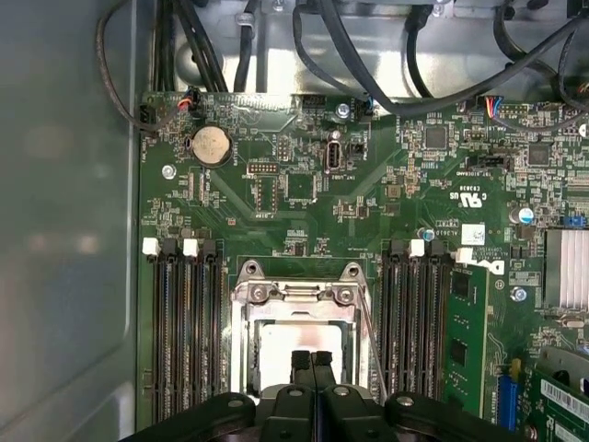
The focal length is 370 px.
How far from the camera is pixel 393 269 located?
0.198 m

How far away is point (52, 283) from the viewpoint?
133mm

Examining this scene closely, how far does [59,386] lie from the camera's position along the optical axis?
0.138 meters

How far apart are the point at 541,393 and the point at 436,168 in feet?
0.400

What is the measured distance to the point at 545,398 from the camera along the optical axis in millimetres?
170

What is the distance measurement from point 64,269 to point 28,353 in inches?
1.26

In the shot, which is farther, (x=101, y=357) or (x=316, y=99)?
(x=316, y=99)

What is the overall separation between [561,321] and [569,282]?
2.6 centimetres

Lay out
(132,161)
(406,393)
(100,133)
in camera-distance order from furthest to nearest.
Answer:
(132,161) > (100,133) > (406,393)

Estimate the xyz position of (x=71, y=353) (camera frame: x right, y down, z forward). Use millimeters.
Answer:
(-89, 51, 145)

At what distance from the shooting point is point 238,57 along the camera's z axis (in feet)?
0.707

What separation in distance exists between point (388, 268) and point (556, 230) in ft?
0.305

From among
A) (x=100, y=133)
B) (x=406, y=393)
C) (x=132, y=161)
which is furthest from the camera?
(x=132, y=161)

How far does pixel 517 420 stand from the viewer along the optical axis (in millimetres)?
189

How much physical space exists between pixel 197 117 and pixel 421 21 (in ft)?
0.449

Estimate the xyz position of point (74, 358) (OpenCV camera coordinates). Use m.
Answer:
(-0.089, 0.054, 0.147)

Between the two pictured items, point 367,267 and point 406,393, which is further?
point 367,267

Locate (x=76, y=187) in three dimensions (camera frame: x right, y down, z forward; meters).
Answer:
(-0.087, -0.015, 0.146)

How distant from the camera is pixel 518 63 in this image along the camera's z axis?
0.602 ft

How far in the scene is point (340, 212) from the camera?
0.658 feet

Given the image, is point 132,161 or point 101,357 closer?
point 101,357

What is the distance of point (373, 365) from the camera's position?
20.0cm

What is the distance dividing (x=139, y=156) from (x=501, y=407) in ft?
0.797
